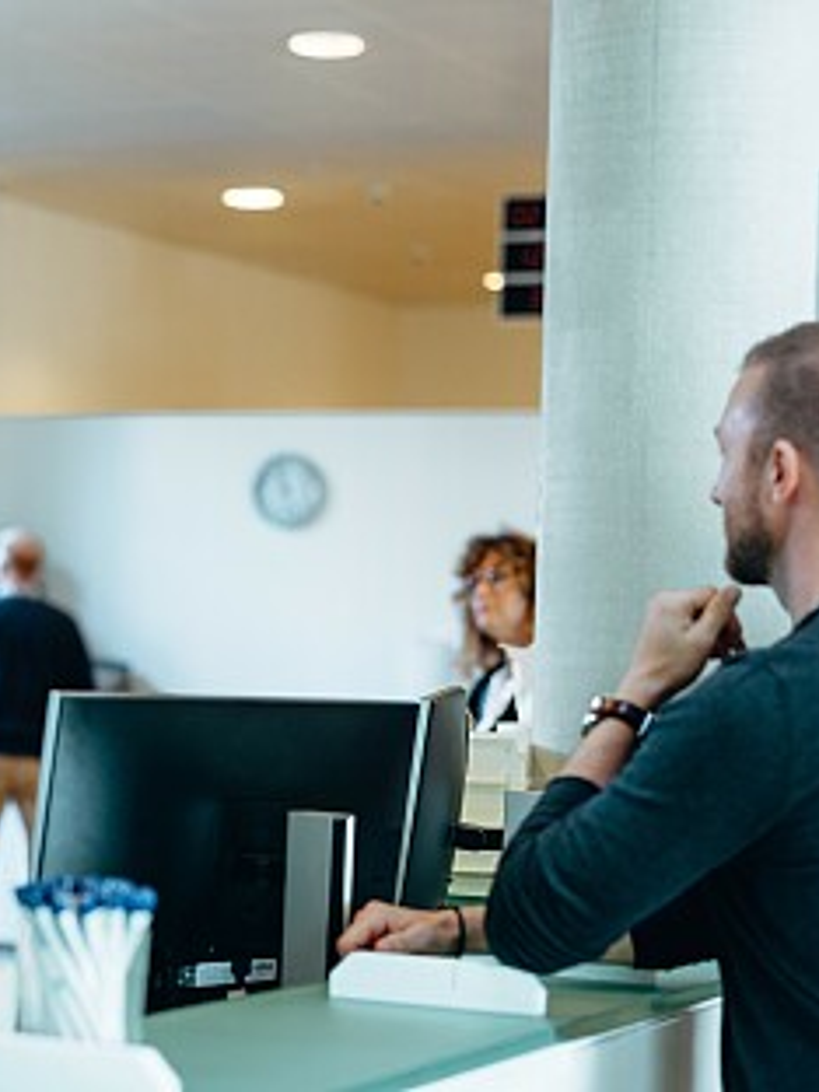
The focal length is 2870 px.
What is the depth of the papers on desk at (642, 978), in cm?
318.9
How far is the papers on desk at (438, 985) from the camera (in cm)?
285.7
